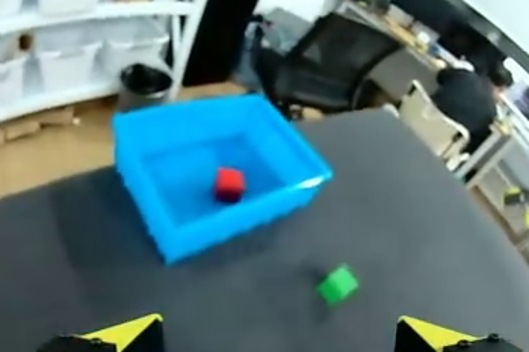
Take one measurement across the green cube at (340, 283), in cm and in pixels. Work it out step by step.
True span ≈ 4.9 cm
Endpoints: (322, 299), (353, 273)
Span in the image = √((353 − 322)² + (299 − 273)²) = 40 px
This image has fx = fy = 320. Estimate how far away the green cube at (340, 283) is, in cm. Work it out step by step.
Depth = focal length × true span / span in the image = 320 × 4.9 / 40 = 39.2 cm
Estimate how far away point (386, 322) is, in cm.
38.2
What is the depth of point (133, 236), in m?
0.316
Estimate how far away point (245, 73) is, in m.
1.865
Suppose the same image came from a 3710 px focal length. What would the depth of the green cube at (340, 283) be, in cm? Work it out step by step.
Depth = focal length × true span / span in the image = 3710 × 4.9 / 40 = 454.5 cm
